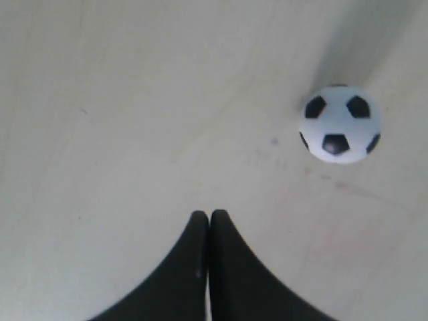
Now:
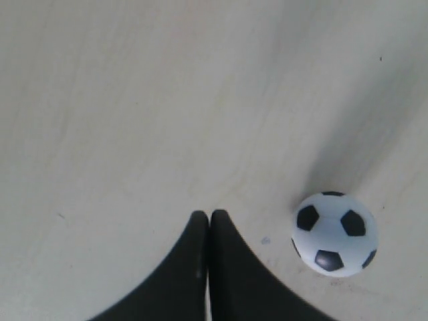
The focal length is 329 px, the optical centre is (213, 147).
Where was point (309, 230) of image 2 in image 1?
[316, 117]
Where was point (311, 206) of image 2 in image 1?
[319, 96]
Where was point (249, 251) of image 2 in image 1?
on the gripper
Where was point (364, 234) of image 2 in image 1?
[368, 115]
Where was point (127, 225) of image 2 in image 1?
[143, 124]
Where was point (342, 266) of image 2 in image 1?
[348, 148]
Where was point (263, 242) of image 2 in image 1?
[272, 143]
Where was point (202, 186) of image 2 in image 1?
[213, 85]
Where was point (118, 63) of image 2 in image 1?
out of view
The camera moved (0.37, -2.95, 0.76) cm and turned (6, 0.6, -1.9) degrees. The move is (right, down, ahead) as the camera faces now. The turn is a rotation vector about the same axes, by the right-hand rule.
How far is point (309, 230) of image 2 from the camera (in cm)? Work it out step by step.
Match in image 1: (316, 117)
Lens distortion: small
Without the rotation = (316, 117) rotated by (-6, -0.6, 1.9) degrees = (312, 155)
Parallax in y = 155 - 230 = -75 px
Pixels from centre = 155 - 147 = 8 px
Depth = (focal length * move down - pixels from centre * move ahead) / parallax = (329 * (-2.95) - 8 * 0.76) / (-75) = (-970.55 - 6.08) / (-75) = -976.63 / (-75) = 13.0 cm
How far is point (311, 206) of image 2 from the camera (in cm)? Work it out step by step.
Match in image 1: (319, 96)
Lens distortion: small
Without the rotation = (319, 96) rotated by (-6, -0.6, 1.9) degrees = (315, 134)
Parallax in y = 134 - 206 = -72 px
Pixels from centre = 134 - 147 = -13 px
Depth = (focal length * move down - pixels from centre * move ahead) / parallax = (329 * (-2.95) - (-13) * 0.76) / (-72) = (-970.55 - (-9.88)) / (-72) = -960.67 / (-72) = 13.3 cm
